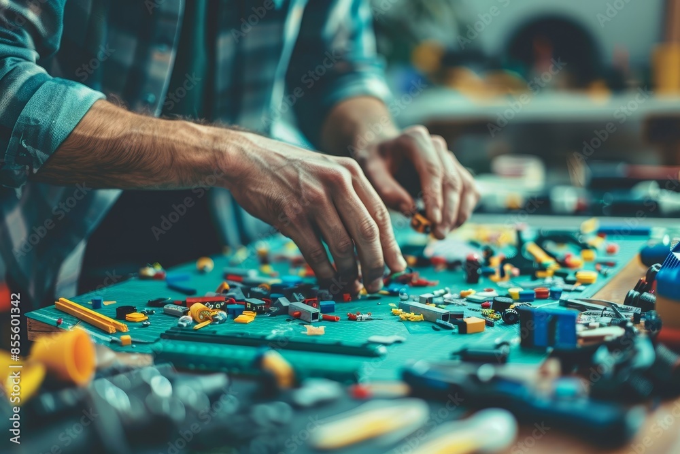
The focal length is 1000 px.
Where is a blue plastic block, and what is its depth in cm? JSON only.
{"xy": [554, 328], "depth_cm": 69.7}
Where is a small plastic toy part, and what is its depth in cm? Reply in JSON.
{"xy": [90, 316], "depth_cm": 78.8}
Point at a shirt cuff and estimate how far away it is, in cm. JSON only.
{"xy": [340, 94], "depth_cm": 130.7}
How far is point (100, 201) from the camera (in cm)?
109.4
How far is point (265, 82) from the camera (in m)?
1.210
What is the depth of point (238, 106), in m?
1.197
